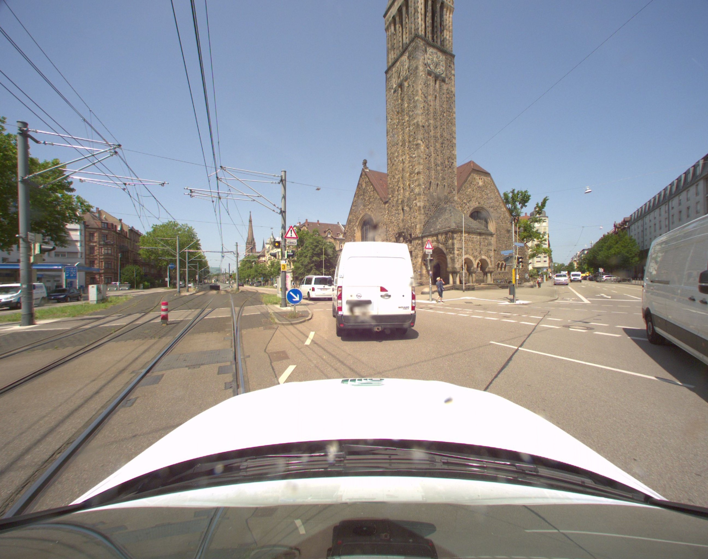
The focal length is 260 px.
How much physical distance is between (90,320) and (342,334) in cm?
1179

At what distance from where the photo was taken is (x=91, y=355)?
18.1ft

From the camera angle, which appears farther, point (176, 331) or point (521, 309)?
point (521, 309)

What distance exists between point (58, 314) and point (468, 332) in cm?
1894

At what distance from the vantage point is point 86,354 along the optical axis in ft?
18.4

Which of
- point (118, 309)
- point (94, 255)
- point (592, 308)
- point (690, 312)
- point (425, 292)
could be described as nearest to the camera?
point (690, 312)

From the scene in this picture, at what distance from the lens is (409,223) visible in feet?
117

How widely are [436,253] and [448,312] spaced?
23.2m

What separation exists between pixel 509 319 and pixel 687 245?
19.8 feet

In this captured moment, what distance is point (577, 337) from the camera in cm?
683

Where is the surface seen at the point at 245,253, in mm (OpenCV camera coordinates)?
(-17734, -3685, 41416)

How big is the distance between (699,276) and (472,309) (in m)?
10.9

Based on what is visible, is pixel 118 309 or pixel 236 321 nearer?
pixel 236 321

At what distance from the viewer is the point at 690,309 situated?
4032 mm

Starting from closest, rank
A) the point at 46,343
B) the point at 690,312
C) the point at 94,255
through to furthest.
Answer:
the point at 690,312, the point at 46,343, the point at 94,255

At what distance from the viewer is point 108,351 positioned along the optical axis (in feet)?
19.4

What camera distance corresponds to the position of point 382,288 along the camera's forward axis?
6.32m

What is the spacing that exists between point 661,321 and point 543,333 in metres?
2.34

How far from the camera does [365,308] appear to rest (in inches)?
251

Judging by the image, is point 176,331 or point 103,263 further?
point 103,263

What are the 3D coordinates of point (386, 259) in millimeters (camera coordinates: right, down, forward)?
(658, -446, 6449)

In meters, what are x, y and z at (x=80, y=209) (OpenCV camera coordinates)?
(-31.78, -7.71, 30.26)

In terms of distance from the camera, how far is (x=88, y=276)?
6584cm
